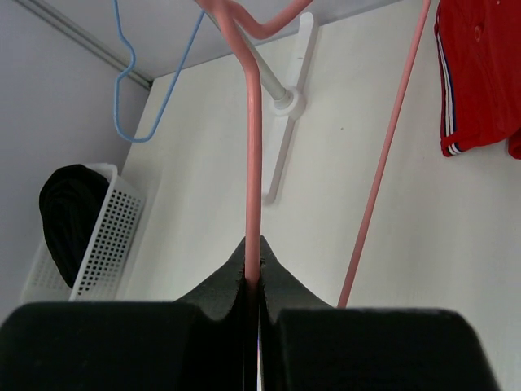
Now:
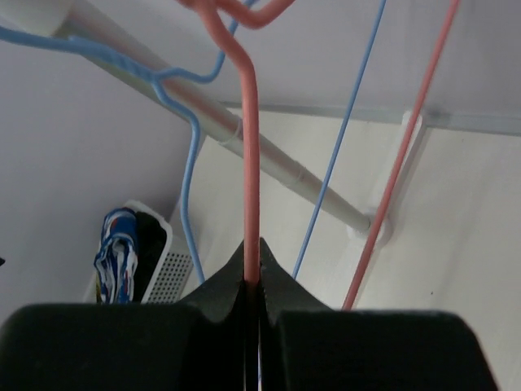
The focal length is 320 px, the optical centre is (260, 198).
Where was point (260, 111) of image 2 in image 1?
[190, 69]
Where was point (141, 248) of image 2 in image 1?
[87, 186]
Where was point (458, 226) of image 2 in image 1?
[352, 77]
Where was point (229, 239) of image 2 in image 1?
[175, 172]
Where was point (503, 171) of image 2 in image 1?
[374, 31]
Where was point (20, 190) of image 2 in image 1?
out of view
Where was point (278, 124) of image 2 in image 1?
[206, 72]
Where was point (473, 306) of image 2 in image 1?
[372, 122]
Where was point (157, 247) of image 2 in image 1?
[104, 183]
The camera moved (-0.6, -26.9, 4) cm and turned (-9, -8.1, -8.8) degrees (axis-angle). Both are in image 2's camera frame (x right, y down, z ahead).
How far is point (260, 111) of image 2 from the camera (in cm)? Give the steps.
Match in image 1: (190, 69)
Lens distortion: small
With the camera's turn undone = (190, 69) rotated by (9, 8.1, 8.8) degrees = (258, 2)
Parallax in y = 2 - 111 = -109 px
Pixels from centre = 2 - 198 = -196 px
Depth = (focal length × move down - pixels from centre × move ahead) / parallax = (320 × (-26.9) - (-196) × 4) / (-109) = (-8608 - (-784)) / (-109) = -7824 / (-109) = 71.8 cm
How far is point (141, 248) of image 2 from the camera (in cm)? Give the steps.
Match in image 1: (87, 186)
Lens distortion: small
With the camera's turn undone = (87, 186) rotated by (9, 8.1, 8.8) degrees = (146, 115)
Parallax in y = 115 - 248 = -133 px
Pixels from centre = 115 - 198 = -83 px
Depth = (focal length × move down - pixels from centre × move ahead) / parallax = (320 × (-26.9) - (-83) × 4) / (-133) = (-8608 - (-332)) / (-133) = -8276 / (-133) = 62.2 cm
